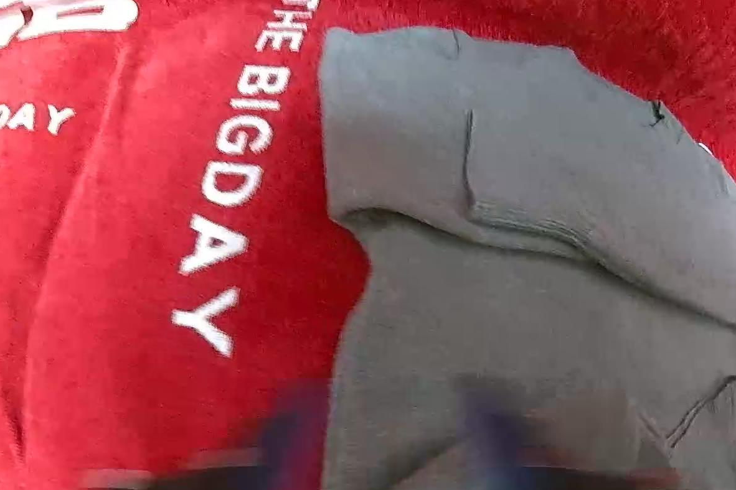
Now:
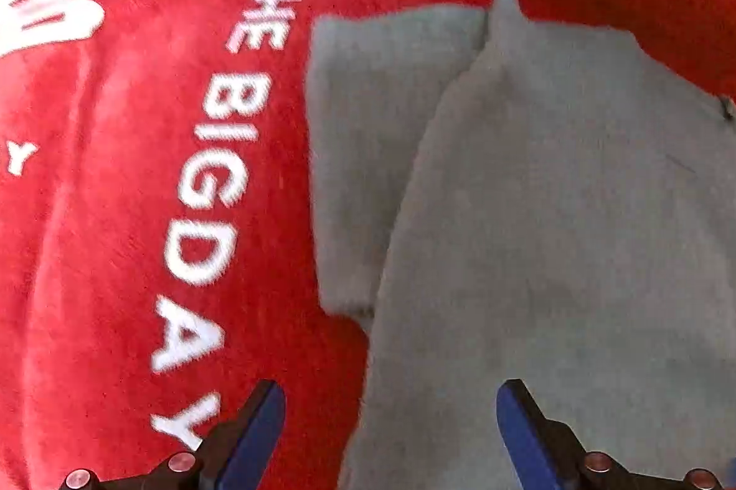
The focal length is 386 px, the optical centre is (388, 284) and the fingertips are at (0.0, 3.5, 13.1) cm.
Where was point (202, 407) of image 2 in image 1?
[222, 300]
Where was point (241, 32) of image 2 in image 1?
[265, 37]
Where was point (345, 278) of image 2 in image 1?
[352, 191]
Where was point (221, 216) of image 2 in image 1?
[250, 160]
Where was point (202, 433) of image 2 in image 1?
[219, 322]
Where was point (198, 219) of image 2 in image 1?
[231, 161]
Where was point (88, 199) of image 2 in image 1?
[128, 148]
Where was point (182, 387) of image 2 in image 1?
[206, 285]
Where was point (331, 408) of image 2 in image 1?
[328, 300]
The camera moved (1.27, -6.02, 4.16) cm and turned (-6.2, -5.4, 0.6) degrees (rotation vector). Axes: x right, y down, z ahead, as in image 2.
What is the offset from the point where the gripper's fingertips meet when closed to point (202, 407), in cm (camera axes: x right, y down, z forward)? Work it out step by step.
In image 1: (222, 300)
Lens distortion: too large to triangulate
Estimated depth: about 13.9 cm
Right of the camera: about -7.6 cm
Down from the camera: about 5.1 cm
From the fingertips = (right, down, depth) - fingertips = (-7.6, 5.1, 13.9) - (0.0, 3.5, 13.1) = (-7.6, 1.6, 0.8) cm
Would the fingertips close on that exact spot? no
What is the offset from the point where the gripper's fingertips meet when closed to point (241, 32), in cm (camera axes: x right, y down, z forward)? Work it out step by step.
In image 1: (265, 37)
Lens distortion: noticeable, but triangulation still works here
Without the rotation = (265, 37) rotated by (6.2, 5.4, -0.6) degrees = (293, -17)
Parallax in x = 293 - 241 = 52 px
Pixels from centre = 293 - 388 = -95 px
Depth = (focal length * move right - pixels from centre * move ahead) / parallax = (386 * 1.27 - (-95) * 4.16) / 52 = (490.22 - (-395.2)) / 52 = 885.42 / 52 = 17.0 cm
Right of the camera: about -8.2 cm
Down from the camera: about -14.1 cm
From the fingertips = (right, down, depth) - fingertips = (-8.2, -14.1, 17.0) - (0.0, 3.5, 13.1) = (-8.2, -17.6, 3.9) cm
Would the fingertips close on that exact spot? no
